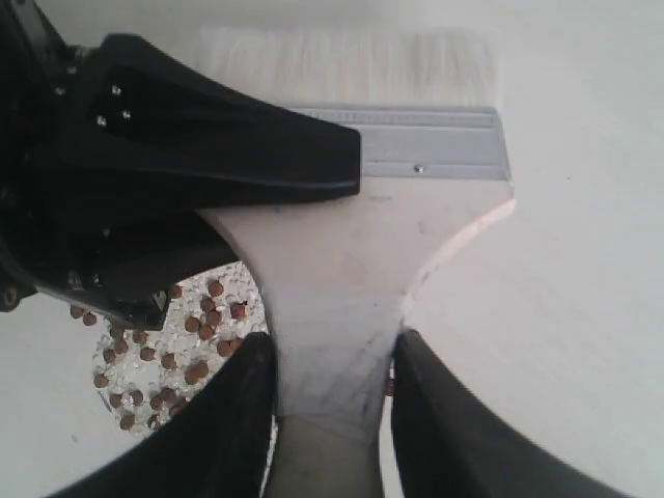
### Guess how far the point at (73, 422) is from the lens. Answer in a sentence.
From the viewpoint of this photo, the point at (73, 422) is 30.0 centimeters away.

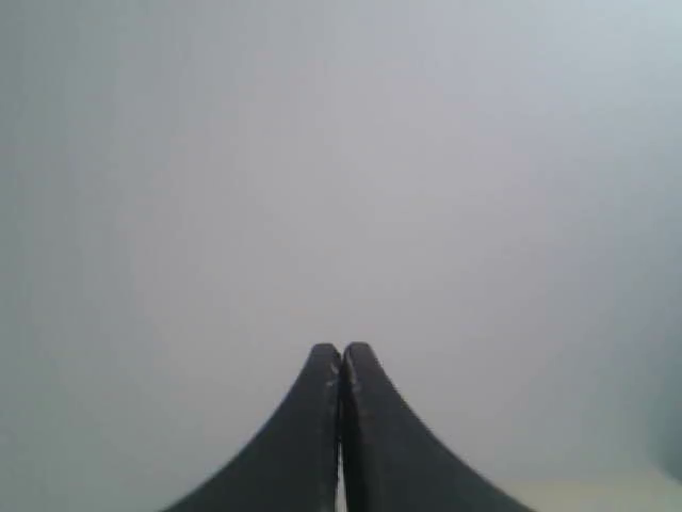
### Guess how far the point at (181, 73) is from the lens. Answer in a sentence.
From the viewpoint of this photo, the point at (181, 73) is 61.7 centimeters away.

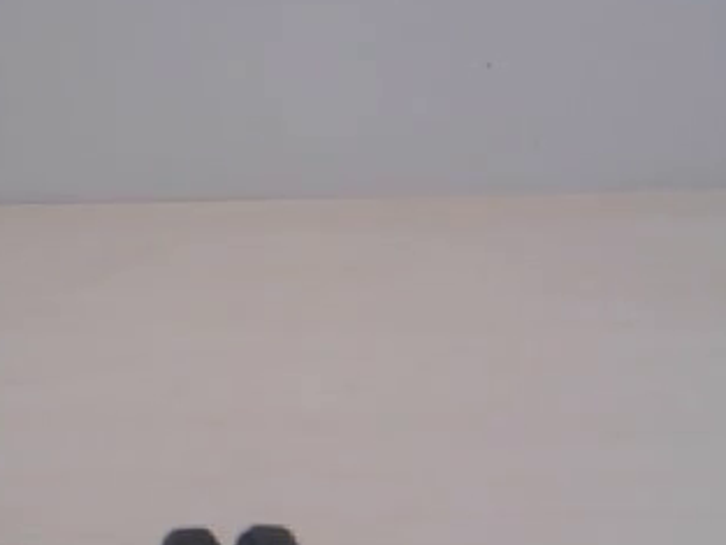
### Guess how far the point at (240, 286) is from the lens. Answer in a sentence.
From the viewpoint of this photo, the point at (240, 286) is 59.1 centimeters away.

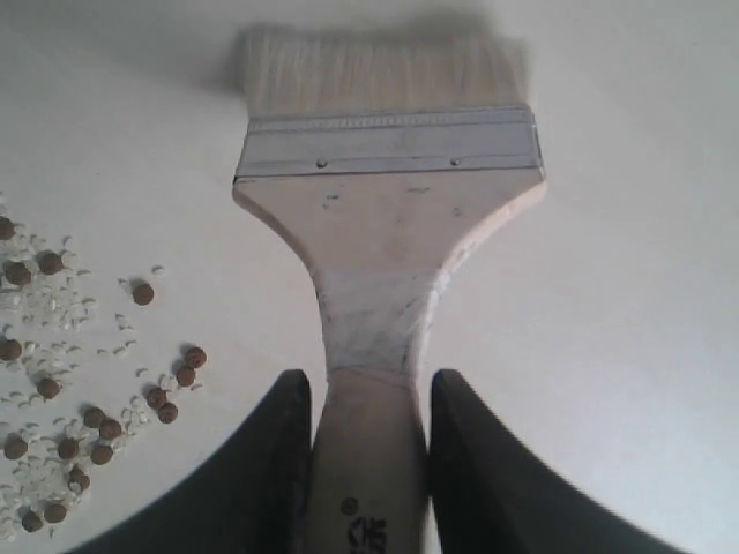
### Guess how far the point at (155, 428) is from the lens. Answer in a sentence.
From the viewpoint of this photo, the point at (155, 428) is 23.4 centimeters away.

